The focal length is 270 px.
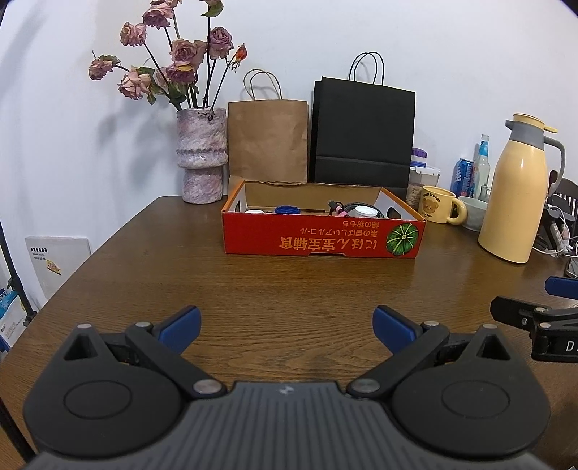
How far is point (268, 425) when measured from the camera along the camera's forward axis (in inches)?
1.83

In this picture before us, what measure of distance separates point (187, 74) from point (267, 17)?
0.328m

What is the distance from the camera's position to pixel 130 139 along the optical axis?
2.225 ft

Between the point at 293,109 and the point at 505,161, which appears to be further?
the point at 293,109

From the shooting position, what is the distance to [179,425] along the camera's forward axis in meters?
0.043

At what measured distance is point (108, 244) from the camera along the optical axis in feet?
1.428

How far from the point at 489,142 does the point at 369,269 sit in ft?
2.618

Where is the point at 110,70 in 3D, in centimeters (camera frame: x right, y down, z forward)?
(-44.4, -42.8, 46.3)

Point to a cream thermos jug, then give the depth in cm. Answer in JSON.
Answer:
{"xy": [513, 195], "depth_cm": 39.8}

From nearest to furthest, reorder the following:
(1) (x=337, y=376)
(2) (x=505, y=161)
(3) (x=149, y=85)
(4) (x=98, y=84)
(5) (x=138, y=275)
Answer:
(1) (x=337, y=376)
(5) (x=138, y=275)
(2) (x=505, y=161)
(3) (x=149, y=85)
(4) (x=98, y=84)

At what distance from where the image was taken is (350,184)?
65.9 cm

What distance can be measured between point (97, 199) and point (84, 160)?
14.6cm

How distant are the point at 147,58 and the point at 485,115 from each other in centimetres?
112.3

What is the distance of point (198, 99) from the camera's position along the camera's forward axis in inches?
25.55

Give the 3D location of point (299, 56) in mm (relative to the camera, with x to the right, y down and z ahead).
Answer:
(32, -508, 617)

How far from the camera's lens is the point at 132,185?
0.737 metres

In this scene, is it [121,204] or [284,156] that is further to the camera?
[121,204]

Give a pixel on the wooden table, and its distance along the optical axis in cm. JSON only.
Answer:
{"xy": [289, 289], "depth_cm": 34.7}

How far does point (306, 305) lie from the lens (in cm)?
31.7
